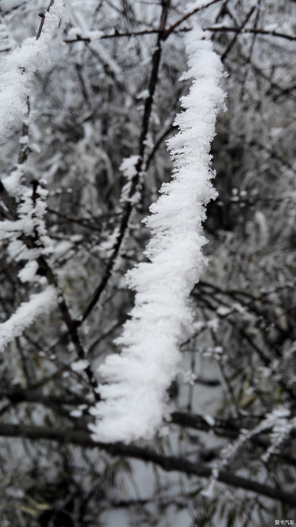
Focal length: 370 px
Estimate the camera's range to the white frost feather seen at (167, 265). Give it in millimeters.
145 millimeters

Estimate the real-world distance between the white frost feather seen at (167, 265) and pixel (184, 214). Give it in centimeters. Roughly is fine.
3 centimeters

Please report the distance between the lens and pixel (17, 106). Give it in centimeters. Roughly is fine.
17 centimeters

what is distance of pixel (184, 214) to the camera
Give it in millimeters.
158 millimeters

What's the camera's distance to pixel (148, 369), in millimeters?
125 millimeters

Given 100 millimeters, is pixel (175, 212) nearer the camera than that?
No

